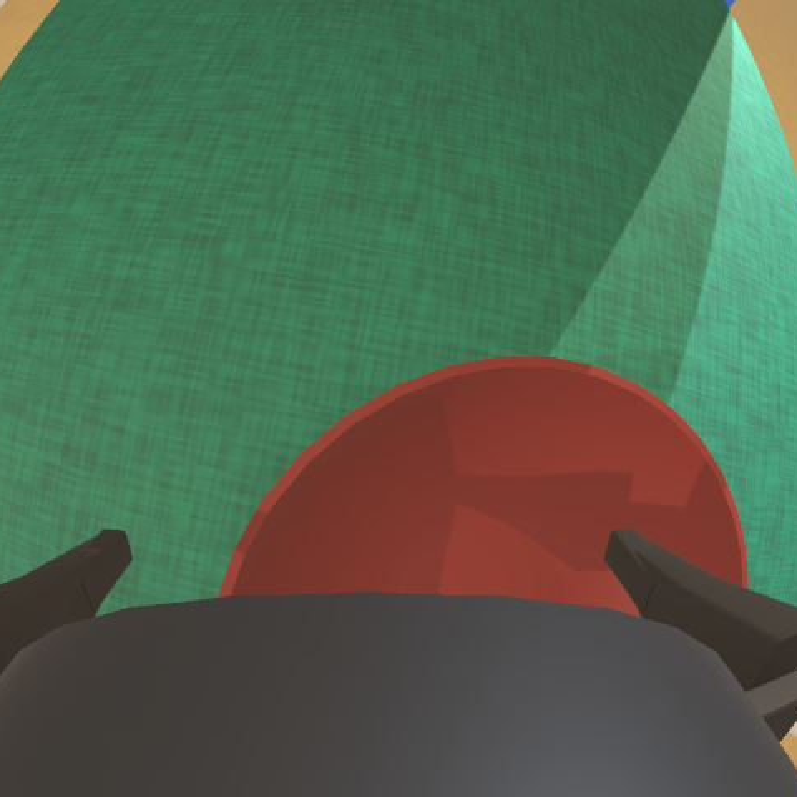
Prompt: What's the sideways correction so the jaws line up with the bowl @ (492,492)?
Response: Right: 4.5 cm

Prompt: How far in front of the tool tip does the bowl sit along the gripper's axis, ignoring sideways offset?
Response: 7.0 cm

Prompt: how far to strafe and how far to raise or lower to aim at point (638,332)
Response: Right: 12.0 cm, then up: 3.3 cm

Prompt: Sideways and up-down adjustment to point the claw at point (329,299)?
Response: Left: 1.5 cm, then up: 4.3 cm

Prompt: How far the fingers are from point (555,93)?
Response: 24.9 cm

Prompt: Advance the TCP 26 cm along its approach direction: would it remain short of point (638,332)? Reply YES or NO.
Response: NO

